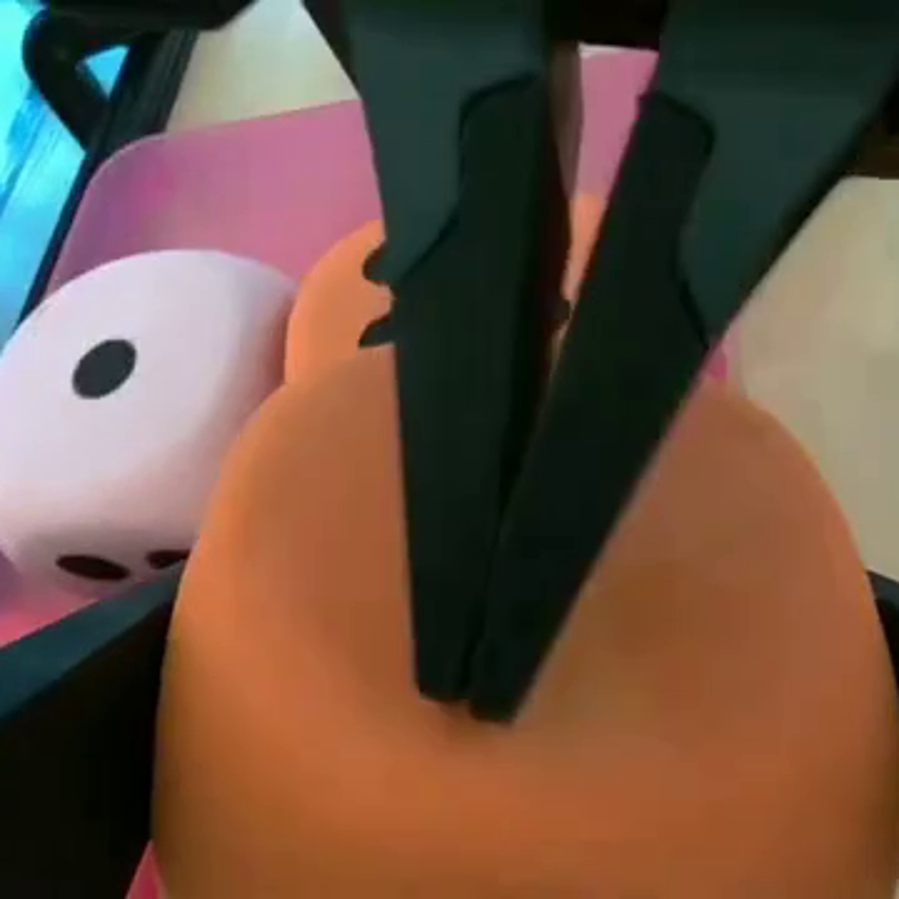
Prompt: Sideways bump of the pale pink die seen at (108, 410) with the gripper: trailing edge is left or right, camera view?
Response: Right

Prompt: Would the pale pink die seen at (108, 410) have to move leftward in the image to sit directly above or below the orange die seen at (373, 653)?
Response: No

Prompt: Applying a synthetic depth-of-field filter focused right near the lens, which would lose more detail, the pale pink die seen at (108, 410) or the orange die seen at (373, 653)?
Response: The pale pink die

